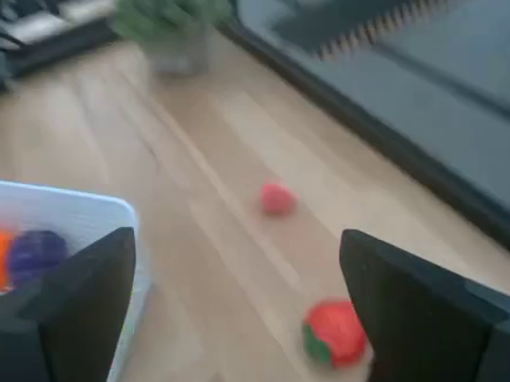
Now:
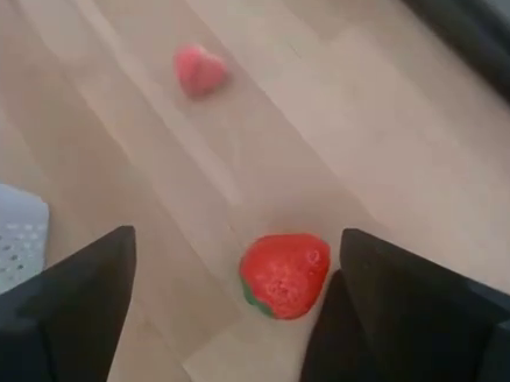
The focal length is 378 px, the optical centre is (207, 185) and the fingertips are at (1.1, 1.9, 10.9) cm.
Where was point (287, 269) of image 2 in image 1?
[341, 319]
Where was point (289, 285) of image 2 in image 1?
[343, 330]
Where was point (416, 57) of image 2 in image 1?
[418, 204]
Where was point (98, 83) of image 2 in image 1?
[203, 203]
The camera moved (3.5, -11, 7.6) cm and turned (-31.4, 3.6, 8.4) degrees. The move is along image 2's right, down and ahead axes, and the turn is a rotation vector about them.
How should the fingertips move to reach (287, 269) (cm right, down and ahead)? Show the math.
Match in image 1: (341, 319)
Lens distortion: small
With the camera's turn undone = (341, 319) rotated by (31.4, -3.6, -8.4) degrees = (314, 87)
Shift in y = 87 - 269 = -182 px
Pixels from centre = 87 - 185 = -98 px
Depth = (focal length * move down - pixels from centre * move ahead) / shift = (378 * (-11) - (-98) * 7.6) / (-182) = (-4158 - (-744.8)) / (-182) = -3413.2 / (-182) = 18.8 cm
Right of the camera = (x - centre x) * depth / focal length = (287 - 207) * 18.8 / 378 = 4.0 cm
Down from the camera = (y - centre y) * depth / focal length = (269 - 185) * 18.8 / 378 = 4.2 cm
Offset = (right, down, depth) - fingertips = (4.0, 4.2, 18.8) - (1.1, 1.9, 10.9) = (2.9, 2.3, 7.9) cm
Would closing now pinch that exact spot? no
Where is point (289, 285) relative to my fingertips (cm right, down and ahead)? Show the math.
Match in image 1: (343, 330)
Lens distortion: small
With the camera's turn undone = (343, 330) rotated by (31.4, -3.6, -8.4) degrees = (315, 97)
Shift in y = 97 - 285 = -188 px
Pixels from centre = 97 - 185 = -88 px
Depth = (focal length * move down - pixels from centre * move ahead) / shift = (378 * (-11) - (-88) * 7.6) / (-188) = (-4158 - (-668.8)) / (-188) = -3489.2 / (-188) = 18.6 cm
Right of the camera = (x - centre x) * depth / focal length = (289 - 207) * 18.6 / 378 = 4.0 cm
Down from the camera = (y - centre y) * depth / focal length = (285 - 185) * 18.6 / 378 = 4.9 cm
Offset = (right, down, depth) - fingertips = (4.0, 4.9, 18.6) - (1.1, 1.9, 10.9) = (2.9, 3.0, 7.7) cm
Would closing now pinch that exact spot? no
